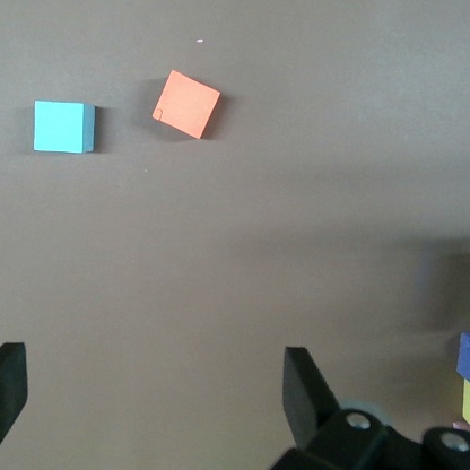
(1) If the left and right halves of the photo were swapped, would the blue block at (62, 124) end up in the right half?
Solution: yes
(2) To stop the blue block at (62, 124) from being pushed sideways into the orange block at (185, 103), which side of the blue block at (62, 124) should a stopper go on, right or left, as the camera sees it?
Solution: right
